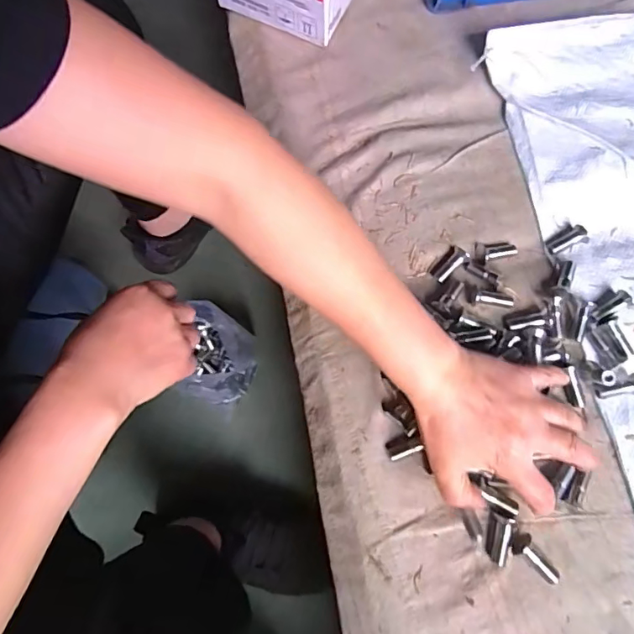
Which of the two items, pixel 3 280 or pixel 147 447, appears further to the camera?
pixel 147 447

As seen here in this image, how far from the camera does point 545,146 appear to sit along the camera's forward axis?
1.506 feet

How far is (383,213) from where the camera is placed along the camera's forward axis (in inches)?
17.97

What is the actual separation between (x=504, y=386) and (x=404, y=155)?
0.240m

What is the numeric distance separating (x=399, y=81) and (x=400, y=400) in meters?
0.318

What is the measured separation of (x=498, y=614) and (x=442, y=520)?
7.3 cm

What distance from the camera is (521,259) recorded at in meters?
0.448

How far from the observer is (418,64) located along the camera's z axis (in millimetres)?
488

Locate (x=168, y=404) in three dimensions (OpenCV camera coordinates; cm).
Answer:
(-21.5, 12.4, 76.6)

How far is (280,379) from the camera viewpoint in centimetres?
75.5

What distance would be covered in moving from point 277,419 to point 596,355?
1.484 ft

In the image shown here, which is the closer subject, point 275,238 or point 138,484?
point 275,238

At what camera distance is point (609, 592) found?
381 millimetres

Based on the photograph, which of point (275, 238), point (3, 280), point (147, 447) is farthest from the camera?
point (147, 447)

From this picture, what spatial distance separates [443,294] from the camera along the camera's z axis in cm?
42.6

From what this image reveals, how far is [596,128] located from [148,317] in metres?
0.448

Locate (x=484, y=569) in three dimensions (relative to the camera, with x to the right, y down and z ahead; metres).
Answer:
(0.127, 0.187, 0.387)

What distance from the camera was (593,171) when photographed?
1.472 ft

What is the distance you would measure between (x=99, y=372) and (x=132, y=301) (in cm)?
6.1

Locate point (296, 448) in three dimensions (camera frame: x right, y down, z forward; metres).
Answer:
(-0.026, 0.180, 0.719)

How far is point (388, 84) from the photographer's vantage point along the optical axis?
485 millimetres

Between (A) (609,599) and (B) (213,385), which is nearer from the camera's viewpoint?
(A) (609,599)

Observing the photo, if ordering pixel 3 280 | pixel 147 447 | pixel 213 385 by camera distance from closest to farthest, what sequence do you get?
pixel 3 280 < pixel 213 385 < pixel 147 447
